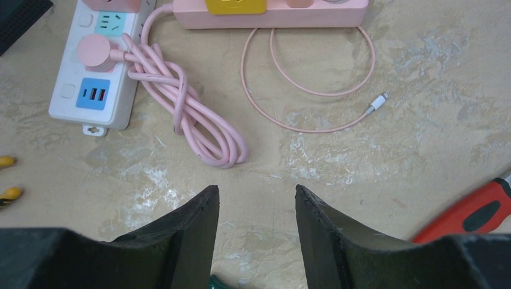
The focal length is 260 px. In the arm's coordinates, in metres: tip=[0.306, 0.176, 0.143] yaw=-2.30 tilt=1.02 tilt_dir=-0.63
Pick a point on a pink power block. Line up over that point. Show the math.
Pink power block: at (341, 13)
Spot straight below the gripper: (276, 197)
Offset right in the picture: about 0.069 m
Offset up in the picture: about 0.176 m
Picture right, in the arm's axes = (cos(yaw), sin(yaw)) = (cos(-2.30), sin(-2.30)) = (-0.666, -0.746)
Picture up, in the arm's axes = (-sin(yaw), cos(yaw)) = (0.746, -0.666)
Move = offset right * picture right + offset up * picture up = 0.069 * (-0.666, -0.746) + 0.176 * (0.746, -0.666) = (0.085, -0.169) m
Goal = tip + move = (0.306, 0.176) + (0.085, -0.169) = (0.391, 0.007) m
Length of the move = sqrt(0.085^2 + (-0.169)^2) = 0.189 m
Lined up before moving (within 0.02 m)? 0.189 >= 0.02, so no
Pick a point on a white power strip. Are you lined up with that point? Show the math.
White power strip: at (93, 97)
Spot straight below the gripper: (276, 197)
Offset right in the picture: about -0.193 m
Offset up in the picture: about 0.105 m
Picture right, in the arm's axes = (cos(yaw), sin(yaw)) = (cos(-2.30), sin(-2.30)) = (-0.666, -0.746)
Picture up, in the arm's axes = (-sin(yaw), cos(yaw)) = (0.746, -0.666)
Move = offset right * picture right + offset up * picture up = -0.193 * (-0.666, -0.746) + 0.105 * (0.746, -0.666) = (0.207, 0.074) m
Goal = tip + move = (0.306, 0.176) + (0.207, 0.074) = (0.513, 0.250) m
Length of the move = sqrt(0.207^2 + 0.074^2) = 0.220 m
Lined up (within 0.02 m)? 0.220 >= 0.02, so no
